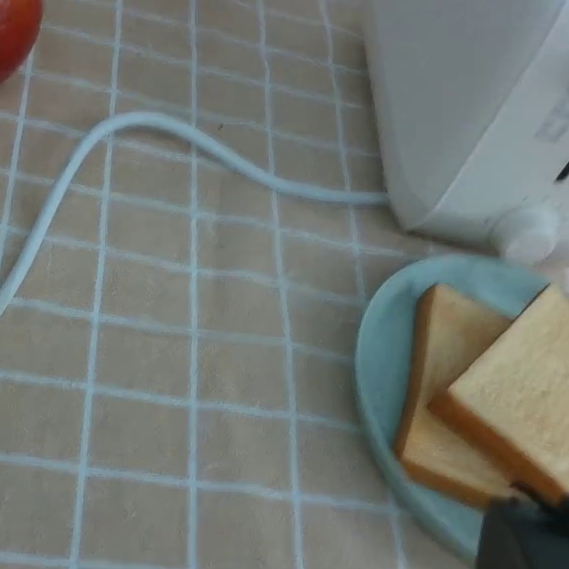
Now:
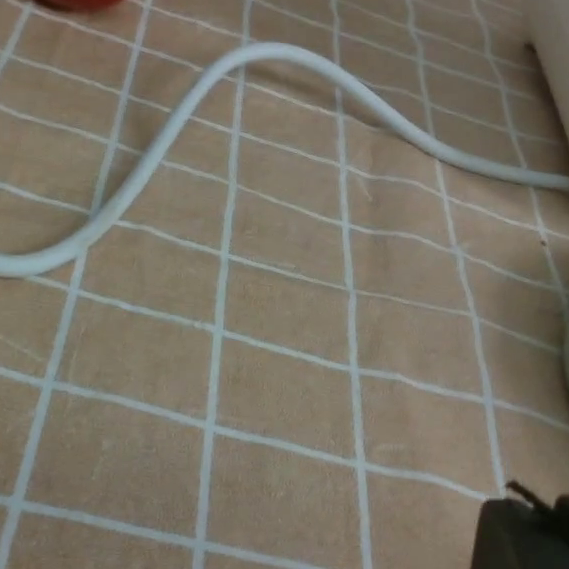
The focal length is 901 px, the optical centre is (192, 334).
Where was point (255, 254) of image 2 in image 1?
[120, 311]
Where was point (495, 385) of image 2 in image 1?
[298, 400]
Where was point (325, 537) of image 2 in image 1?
[163, 542]
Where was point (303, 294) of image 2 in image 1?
[156, 343]
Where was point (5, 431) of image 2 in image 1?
out of view
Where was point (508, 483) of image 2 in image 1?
[301, 482]
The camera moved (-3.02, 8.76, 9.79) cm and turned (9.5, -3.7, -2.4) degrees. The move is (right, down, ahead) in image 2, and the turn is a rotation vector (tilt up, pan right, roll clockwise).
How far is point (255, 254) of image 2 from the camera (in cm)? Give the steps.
In image 1: (120, 311)
Lens distortion: small
Corrected for the turn = (120, 311) rotated by (-9.5, 3.7, 2.4) degrees = (176, 459)
Shift in y = 459 − 254 = 205 px
Pixels from centre = 459 − 334 = 125 px
Depth = (focal length × move down − pixels from centre × move ahead) ÷ shift = (901 × 8.76 − 125 × 9.79) ÷ 205 = (7892.76 − 1223.75) ÷ 205 = 6669.01 ÷ 205 = 32.5 cm
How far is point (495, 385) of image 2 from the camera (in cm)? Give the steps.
In image 1: (298, 400)
Lens distortion: small
Corrected for the turn = (298, 400) rotated by (-9.5, 3.7, 2.4) degrees = (355, 561)
Shift in y = 561 − 385 = 176 px
Pixels from centre = 561 − 334 = 227 px
Depth = (focal length × move down − pixels from centre × move ahead) ÷ shift = (901 × 8.76 − 227 × 9.79) ÷ 176 = (7892.76 − 2222.33) ÷ 176 = 5670.43 ÷ 176 = 32.2 cm
